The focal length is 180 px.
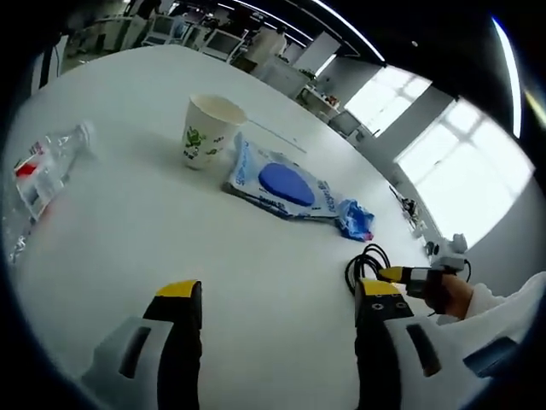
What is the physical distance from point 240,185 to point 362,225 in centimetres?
29.9

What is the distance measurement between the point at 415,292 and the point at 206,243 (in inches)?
13.26

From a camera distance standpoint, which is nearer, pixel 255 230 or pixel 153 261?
pixel 153 261

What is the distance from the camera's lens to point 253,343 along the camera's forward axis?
0.125 metres

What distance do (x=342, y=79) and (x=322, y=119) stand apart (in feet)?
9.548

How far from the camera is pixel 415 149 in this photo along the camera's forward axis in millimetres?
2051

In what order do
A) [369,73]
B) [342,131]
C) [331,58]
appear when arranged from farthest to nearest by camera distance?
[331,58]
[369,73]
[342,131]

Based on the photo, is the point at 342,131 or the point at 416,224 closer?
the point at 416,224

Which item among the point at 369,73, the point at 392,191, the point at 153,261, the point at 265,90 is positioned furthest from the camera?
the point at 369,73

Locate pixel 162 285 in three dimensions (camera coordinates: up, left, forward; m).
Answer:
(-0.068, 0.096, 0.114)

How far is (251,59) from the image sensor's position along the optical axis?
1927 mm

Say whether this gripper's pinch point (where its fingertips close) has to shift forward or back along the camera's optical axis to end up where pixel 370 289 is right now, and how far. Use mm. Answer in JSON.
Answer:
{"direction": "back", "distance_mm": 35}

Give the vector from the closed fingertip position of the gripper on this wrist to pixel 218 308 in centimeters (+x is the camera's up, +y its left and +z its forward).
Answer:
(-4.2, 5.0, 0.7)

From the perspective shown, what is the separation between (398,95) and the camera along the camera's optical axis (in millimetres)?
2470

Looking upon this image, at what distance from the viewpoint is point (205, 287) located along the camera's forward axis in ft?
0.449

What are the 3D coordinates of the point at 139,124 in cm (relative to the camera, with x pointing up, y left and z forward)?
(11.5, 20.5, 18.6)

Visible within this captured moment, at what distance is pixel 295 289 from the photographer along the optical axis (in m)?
0.192

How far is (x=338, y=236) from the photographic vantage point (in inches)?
12.44

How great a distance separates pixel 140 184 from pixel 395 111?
145.47 inches

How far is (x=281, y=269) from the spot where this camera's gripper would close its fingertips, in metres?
0.080

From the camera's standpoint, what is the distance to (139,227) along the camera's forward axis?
0.418 feet

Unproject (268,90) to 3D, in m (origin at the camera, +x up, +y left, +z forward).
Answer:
(0.523, 0.049, 0.719)

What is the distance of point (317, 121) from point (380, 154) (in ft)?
7.296

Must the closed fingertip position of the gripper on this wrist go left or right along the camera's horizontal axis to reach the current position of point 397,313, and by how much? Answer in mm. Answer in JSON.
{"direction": "right", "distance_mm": 62}

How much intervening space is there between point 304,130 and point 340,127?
2.497 metres

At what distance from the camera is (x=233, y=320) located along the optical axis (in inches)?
5.17

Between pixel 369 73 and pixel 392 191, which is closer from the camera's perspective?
pixel 392 191
